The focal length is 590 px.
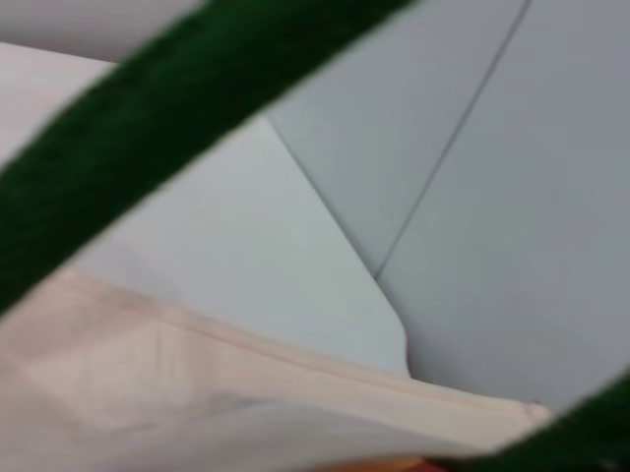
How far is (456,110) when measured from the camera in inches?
16.83

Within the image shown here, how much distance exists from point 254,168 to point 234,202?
68mm

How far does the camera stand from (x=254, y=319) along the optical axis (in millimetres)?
409

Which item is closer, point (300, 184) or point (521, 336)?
point (521, 336)

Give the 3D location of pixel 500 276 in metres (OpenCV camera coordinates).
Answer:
(0.119, 0.026, 0.398)

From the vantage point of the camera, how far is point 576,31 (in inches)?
13.53

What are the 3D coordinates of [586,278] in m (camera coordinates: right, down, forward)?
(0.152, 0.024, 0.345)

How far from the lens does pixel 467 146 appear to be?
42.0 centimetres

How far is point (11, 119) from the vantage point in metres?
0.49

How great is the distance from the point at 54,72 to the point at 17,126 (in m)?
0.12

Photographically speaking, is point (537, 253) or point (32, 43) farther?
point (32, 43)

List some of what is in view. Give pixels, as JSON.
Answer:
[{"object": "green strap", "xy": [149, 147]}]

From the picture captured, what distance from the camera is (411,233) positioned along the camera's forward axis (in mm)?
471

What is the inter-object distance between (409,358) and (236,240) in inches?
6.55

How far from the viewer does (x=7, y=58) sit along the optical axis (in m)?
0.57

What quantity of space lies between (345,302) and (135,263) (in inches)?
6.27

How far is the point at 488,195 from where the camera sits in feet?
1.33
